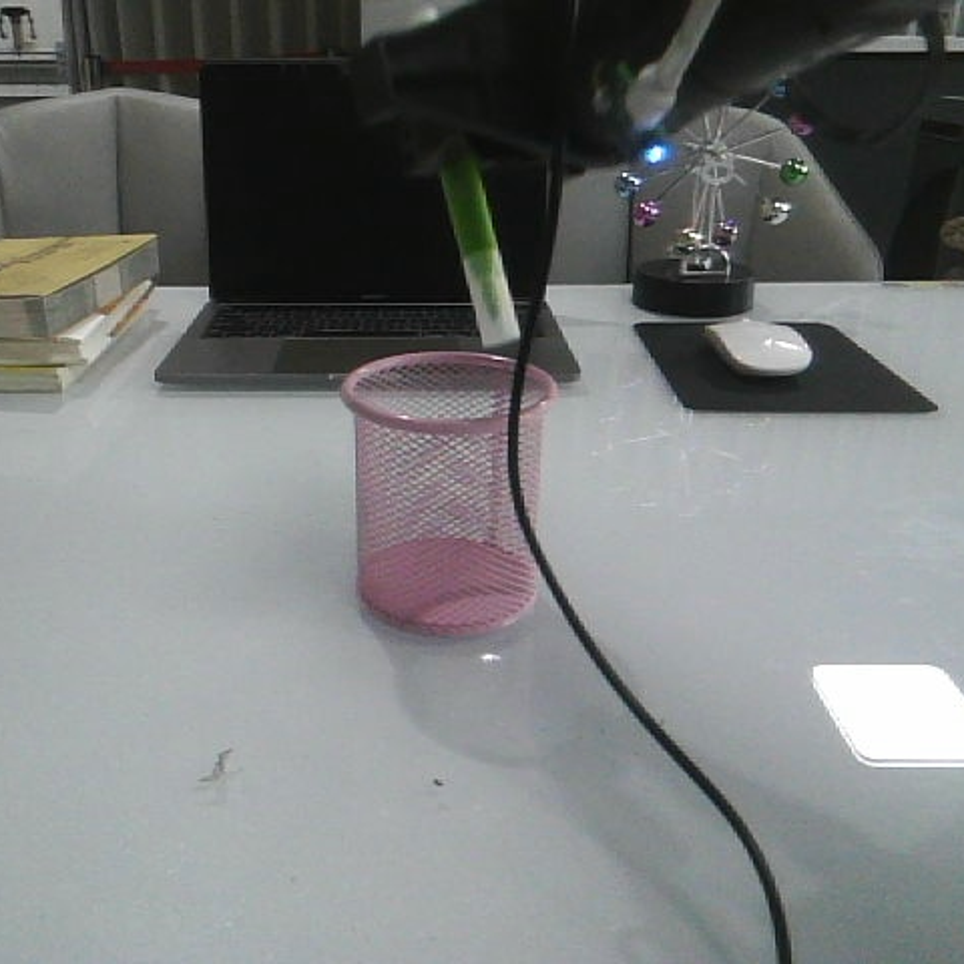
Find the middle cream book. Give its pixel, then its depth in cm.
(75, 342), 69.7 cm
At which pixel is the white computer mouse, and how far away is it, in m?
(760, 348), 0.692 m
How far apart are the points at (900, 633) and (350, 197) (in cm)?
60.7
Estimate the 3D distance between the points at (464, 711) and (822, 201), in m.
0.879
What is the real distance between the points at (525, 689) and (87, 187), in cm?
105.2
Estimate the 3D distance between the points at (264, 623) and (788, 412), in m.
0.394
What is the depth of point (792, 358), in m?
0.686
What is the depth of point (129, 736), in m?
0.359
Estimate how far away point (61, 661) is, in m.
0.401
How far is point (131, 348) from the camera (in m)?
0.793
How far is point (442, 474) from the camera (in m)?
0.384
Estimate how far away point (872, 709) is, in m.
0.368
